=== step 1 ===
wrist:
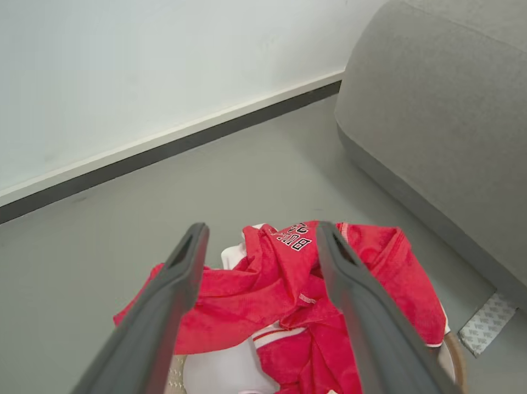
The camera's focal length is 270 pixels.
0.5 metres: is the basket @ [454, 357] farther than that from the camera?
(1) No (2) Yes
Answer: 1
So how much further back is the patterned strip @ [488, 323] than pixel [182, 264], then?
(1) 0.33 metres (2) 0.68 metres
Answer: 1
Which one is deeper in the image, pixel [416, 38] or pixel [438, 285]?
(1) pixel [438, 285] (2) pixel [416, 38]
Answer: 1
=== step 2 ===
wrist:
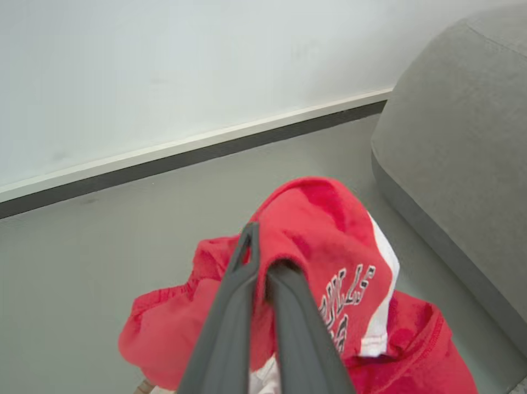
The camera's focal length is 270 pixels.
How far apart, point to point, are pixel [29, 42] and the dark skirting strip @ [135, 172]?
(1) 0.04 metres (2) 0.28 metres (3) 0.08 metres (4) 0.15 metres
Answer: 2
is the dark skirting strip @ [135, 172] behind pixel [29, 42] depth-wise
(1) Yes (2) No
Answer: 1
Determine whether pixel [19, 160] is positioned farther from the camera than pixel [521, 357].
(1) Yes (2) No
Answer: 1
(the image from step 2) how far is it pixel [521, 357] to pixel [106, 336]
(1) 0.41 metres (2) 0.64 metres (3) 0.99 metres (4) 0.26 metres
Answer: 2
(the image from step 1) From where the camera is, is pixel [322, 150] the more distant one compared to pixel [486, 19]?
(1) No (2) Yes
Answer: 2
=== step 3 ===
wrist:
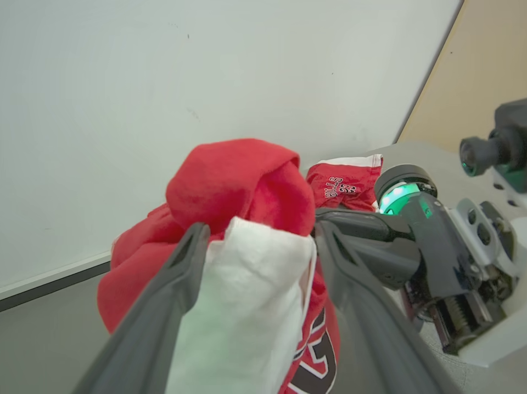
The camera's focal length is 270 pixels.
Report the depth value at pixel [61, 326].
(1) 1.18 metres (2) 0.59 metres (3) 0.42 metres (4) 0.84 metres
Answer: 2
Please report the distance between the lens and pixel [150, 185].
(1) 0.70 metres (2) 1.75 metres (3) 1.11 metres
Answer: 1
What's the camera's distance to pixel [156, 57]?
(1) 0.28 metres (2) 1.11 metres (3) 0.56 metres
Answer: 3
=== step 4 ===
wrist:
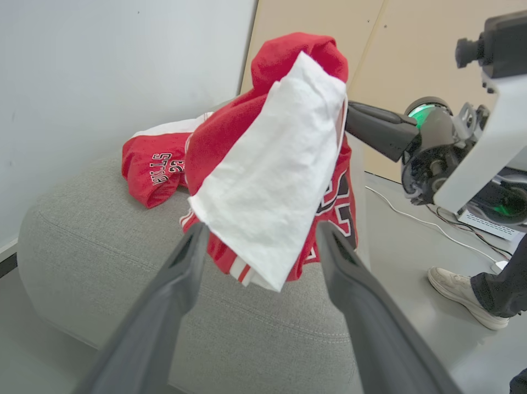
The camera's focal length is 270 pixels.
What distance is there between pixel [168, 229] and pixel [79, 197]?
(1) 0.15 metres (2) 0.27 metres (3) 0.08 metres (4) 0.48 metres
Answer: 1
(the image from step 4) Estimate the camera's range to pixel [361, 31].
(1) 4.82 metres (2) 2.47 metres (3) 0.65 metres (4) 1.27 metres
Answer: 4
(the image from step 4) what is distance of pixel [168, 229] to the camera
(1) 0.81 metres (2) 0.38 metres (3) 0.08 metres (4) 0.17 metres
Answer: 2
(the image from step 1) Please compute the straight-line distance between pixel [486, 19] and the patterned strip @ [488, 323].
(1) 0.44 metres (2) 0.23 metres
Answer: 1
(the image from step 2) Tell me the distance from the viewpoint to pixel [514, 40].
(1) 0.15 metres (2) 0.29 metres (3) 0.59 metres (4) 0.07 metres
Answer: 2
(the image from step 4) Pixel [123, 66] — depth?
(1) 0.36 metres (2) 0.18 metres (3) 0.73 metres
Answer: 3
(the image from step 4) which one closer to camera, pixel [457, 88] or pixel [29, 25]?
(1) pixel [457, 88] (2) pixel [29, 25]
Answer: 2
